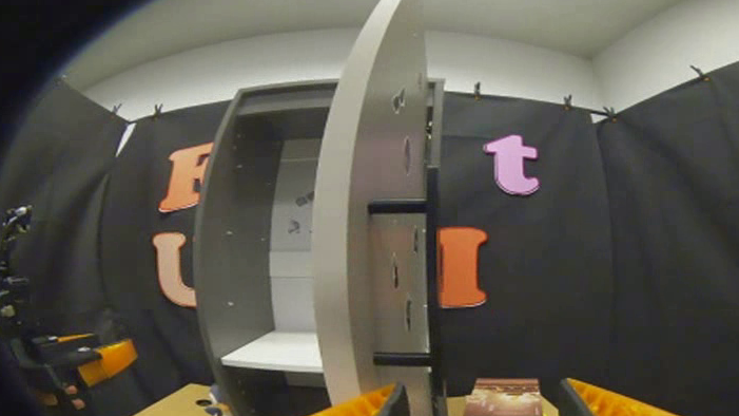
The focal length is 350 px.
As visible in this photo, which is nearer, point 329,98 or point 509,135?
point 329,98

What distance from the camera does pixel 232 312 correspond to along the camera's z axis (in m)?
0.623

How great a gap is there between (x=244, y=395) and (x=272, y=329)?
0.246 meters

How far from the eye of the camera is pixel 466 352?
2.651 feet

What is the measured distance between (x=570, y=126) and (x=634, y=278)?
68.8cm

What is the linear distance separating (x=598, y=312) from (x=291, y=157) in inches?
41.52

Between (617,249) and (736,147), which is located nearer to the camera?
(736,147)

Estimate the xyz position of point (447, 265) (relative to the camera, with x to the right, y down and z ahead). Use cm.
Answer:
(20.9, 17.6, 87.8)

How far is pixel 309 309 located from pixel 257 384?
0.843 ft

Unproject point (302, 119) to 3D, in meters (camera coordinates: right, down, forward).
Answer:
(-0.173, -0.239, 0.783)

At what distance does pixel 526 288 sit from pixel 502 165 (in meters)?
0.449

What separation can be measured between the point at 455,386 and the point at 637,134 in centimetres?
116.1

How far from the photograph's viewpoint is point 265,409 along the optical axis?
63.6cm

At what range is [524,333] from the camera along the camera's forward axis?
0.799 metres

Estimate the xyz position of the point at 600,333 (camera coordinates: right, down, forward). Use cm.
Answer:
(67.8, 42.1, 76.5)

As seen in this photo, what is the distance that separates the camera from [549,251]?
873 millimetres

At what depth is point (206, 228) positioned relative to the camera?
55.8 centimetres

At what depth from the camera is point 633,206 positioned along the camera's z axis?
85.4cm

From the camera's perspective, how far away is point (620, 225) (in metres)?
0.880

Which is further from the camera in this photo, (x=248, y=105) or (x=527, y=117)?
(x=527, y=117)

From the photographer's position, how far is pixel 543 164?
1.000 meters
